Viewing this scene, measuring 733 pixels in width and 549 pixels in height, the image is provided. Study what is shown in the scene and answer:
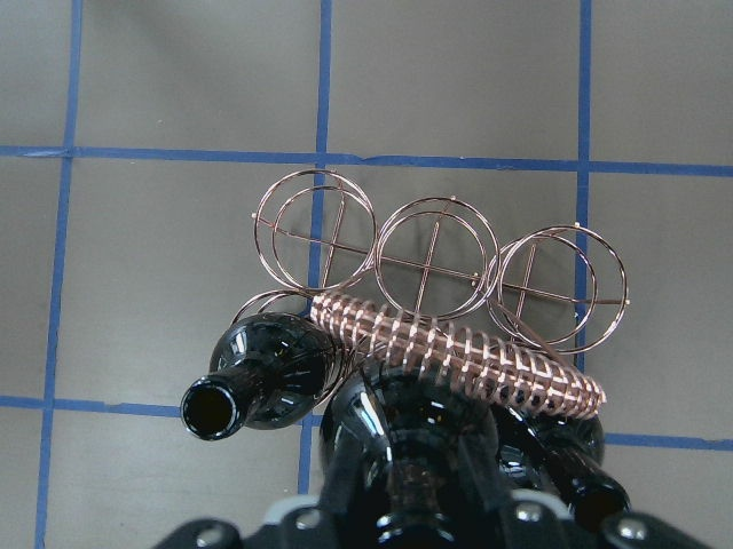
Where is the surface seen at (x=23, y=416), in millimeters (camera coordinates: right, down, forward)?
(-329, 138, 495)

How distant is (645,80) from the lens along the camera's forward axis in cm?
47.0

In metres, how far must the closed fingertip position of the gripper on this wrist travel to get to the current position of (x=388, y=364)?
0.05

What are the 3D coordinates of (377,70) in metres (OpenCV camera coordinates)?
(0.004, -0.185, 0.486)

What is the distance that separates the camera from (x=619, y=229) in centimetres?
46.7

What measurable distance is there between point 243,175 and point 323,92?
107mm

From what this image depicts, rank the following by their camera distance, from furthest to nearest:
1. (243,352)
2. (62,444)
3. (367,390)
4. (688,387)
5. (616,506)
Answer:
(62,444)
(688,387)
(243,352)
(616,506)
(367,390)

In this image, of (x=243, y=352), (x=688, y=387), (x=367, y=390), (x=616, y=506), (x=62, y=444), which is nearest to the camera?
(x=367, y=390)

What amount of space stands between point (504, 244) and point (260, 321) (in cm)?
24.8

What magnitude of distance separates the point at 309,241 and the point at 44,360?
0.903ft

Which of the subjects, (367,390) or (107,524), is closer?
(367,390)

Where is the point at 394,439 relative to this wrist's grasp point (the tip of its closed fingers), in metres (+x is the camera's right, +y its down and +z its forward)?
(-0.005, -0.011, -0.005)

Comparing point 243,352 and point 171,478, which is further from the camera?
point 171,478

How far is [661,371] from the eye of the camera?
46.0cm

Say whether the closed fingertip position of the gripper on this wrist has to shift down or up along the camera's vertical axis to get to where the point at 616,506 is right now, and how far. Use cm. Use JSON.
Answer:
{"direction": "down", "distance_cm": 3.7}

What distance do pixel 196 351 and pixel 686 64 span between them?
20.15 inches

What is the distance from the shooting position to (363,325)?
0.21 meters

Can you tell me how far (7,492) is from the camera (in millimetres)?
493

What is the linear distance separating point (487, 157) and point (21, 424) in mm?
500

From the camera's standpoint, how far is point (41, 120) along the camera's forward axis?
0.51 meters

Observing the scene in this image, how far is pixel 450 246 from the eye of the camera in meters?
0.48

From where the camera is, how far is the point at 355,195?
0.48m

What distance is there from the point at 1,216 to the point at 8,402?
177 millimetres

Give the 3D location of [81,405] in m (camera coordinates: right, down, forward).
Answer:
(-0.272, 0.126, 0.492)

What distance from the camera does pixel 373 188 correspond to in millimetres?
482

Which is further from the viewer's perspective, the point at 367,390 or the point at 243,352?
the point at 243,352

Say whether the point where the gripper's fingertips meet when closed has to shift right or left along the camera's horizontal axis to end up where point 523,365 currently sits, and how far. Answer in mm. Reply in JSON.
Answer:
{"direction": "right", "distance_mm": 49}
